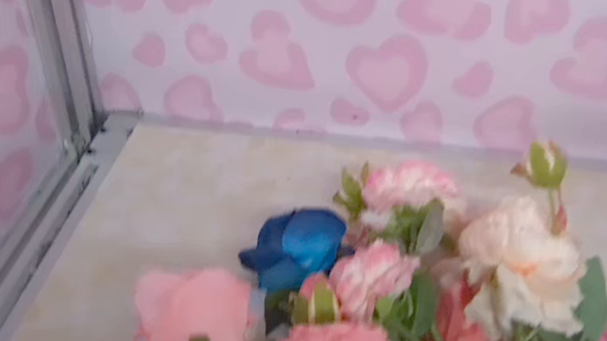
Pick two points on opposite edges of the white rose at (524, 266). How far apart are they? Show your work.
Real span ≈ 6.2 cm
Endpoints: (466, 273), (583, 261)
Span in the image = √((583 - 466)² + (273 - 261)²) = 118 px
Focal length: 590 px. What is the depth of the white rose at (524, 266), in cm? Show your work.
Distance = focal length × real span / span in the image = 590 × 6.2 / 118 = 31.0 cm
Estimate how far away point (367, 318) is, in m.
0.321
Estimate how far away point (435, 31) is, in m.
0.508
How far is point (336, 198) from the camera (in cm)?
44.1
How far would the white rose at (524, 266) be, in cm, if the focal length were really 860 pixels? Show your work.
Distance = focal length × real span / span in the image = 860 × 6.2 / 118 = 45.2 cm
